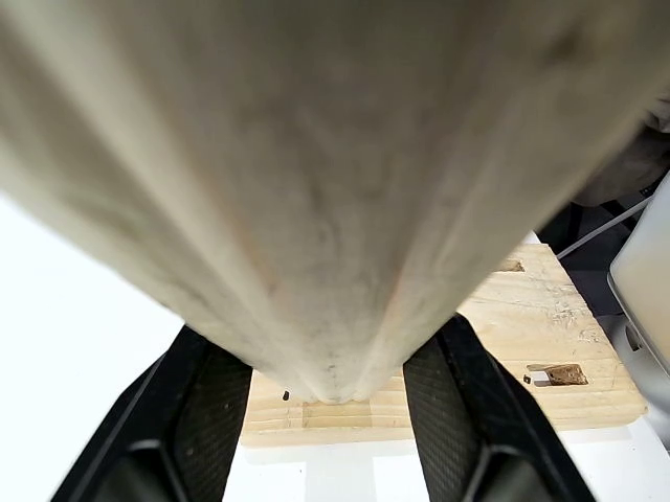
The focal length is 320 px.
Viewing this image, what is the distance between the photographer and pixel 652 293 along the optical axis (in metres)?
0.217

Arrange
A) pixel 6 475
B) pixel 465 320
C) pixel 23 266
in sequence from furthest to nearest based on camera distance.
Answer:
pixel 23 266, pixel 6 475, pixel 465 320

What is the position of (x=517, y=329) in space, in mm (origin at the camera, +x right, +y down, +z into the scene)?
(102, 31, 178)

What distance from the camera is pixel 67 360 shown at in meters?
0.197

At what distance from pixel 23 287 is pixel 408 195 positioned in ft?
0.961

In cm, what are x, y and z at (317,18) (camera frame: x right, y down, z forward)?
(-0.1, -2.1, 2.6)

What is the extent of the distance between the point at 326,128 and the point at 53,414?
0.236 m

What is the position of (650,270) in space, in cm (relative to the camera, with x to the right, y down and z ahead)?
(21.9, -0.3, 21.9)

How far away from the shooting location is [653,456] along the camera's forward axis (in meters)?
0.207

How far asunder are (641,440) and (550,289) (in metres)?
0.130

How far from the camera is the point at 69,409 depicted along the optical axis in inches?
7.15

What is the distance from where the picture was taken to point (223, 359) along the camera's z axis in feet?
0.218

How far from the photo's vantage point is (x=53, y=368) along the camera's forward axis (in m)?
0.193

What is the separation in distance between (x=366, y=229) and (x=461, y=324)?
41 millimetres

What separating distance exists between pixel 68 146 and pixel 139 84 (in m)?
0.012

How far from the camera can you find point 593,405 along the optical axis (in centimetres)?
16.3

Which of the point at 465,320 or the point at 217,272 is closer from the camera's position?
the point at 217,272

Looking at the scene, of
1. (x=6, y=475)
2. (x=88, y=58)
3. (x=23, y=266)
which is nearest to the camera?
(x=88, y=58)

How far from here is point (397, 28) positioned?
27mm

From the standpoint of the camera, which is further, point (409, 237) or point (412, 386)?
point (412, 386)

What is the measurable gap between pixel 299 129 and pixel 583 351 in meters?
0.206

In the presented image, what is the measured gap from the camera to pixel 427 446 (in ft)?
0.233

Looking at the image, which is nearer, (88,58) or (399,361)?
(88,58)
